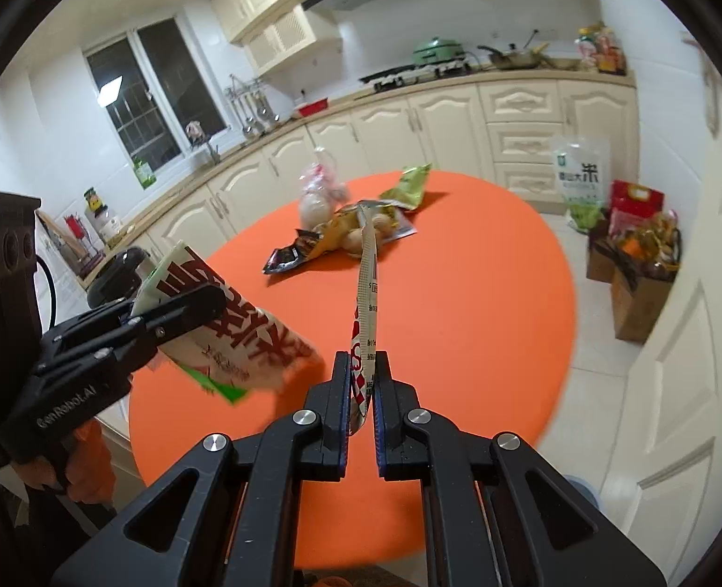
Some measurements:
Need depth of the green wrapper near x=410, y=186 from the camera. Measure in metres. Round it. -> 0.35 metres
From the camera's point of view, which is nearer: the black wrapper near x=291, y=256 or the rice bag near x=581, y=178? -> the black wrapper
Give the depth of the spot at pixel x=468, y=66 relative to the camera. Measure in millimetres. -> 1134 millimetres
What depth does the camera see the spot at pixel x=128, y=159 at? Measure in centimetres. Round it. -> 125 centimetres
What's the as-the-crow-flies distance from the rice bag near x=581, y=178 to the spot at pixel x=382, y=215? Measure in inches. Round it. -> 50 inches
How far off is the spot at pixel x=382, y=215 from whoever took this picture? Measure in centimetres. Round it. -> 31 centimetres
